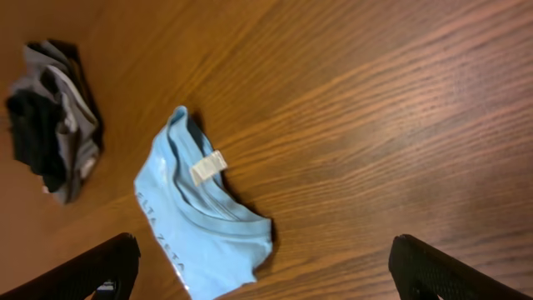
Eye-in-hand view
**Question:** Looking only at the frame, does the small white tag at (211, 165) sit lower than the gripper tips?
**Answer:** No.

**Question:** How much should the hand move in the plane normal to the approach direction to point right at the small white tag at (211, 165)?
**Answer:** Shift 7.0 cm left and 9.6 cm down.

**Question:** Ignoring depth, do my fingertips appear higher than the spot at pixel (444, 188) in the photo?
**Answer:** No.

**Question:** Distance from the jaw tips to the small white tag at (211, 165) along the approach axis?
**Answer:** Estimated 24.1 cm.

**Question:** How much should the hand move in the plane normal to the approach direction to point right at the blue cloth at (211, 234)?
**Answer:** The gripper should go 6.2 cm left and 15.0 cm down.

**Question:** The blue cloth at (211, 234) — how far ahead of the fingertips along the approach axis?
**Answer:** 17.2 cm ahead.

